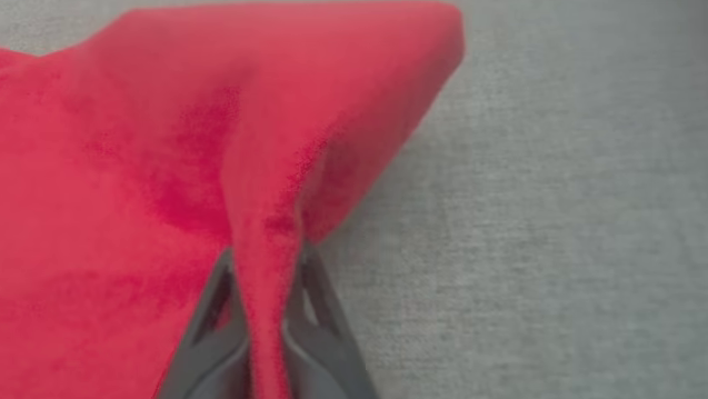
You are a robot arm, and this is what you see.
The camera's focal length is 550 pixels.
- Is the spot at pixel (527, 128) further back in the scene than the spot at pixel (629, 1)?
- No
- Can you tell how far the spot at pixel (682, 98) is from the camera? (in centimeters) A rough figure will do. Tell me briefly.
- Looks like 14 centimeters.
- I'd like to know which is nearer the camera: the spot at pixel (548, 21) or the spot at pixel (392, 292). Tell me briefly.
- I'd say the spot at pixel (392, 292).
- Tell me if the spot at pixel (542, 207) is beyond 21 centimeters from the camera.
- No
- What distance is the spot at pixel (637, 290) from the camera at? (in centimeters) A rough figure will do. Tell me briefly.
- It's 12 centimeters away.
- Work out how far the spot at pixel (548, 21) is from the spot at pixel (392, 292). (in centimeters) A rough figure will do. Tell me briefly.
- Roughly 9 centimeters in a straight line.
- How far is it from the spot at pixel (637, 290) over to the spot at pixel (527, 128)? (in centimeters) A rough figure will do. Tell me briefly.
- 5 centimeters or so.
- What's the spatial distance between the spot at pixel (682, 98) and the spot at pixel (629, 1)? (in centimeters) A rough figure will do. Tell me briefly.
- Approximately 4 centimeters.
